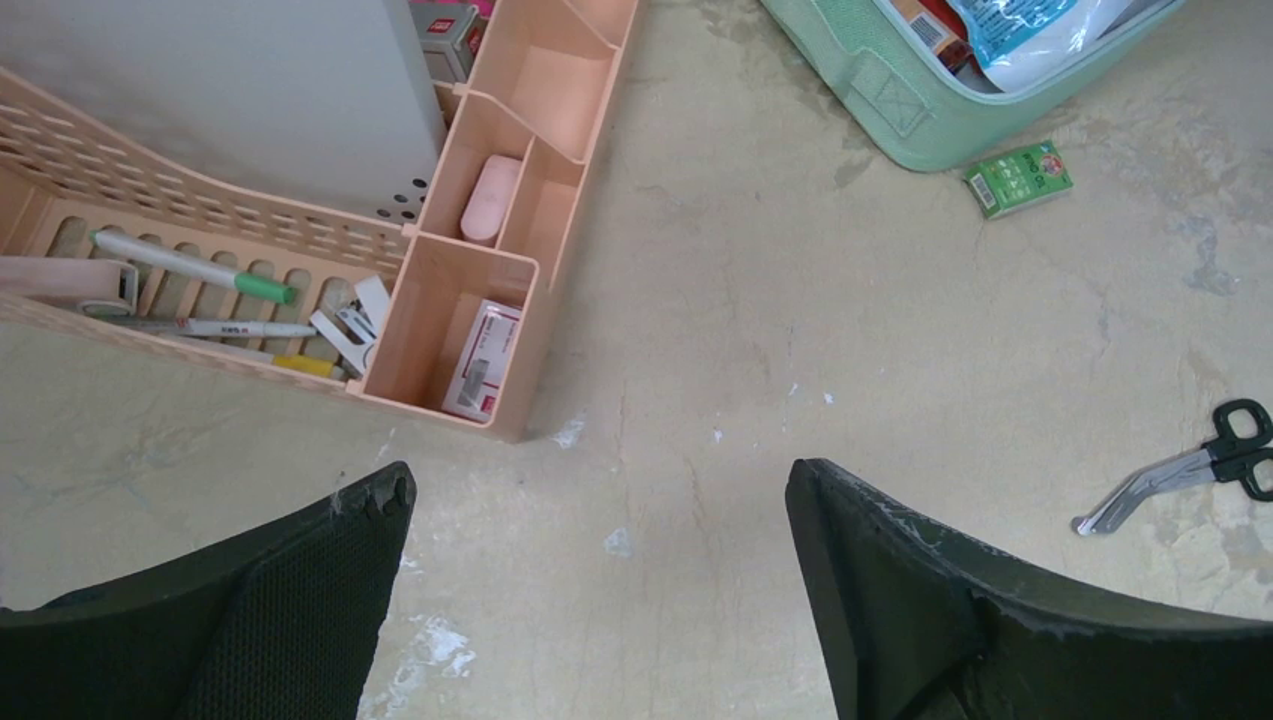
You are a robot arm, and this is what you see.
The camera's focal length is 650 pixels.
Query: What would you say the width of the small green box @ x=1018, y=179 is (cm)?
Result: 3.7 centimeters
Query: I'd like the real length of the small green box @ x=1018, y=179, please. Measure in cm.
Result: 5.8 centimeters
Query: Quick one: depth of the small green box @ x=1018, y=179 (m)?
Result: 0.404 meters
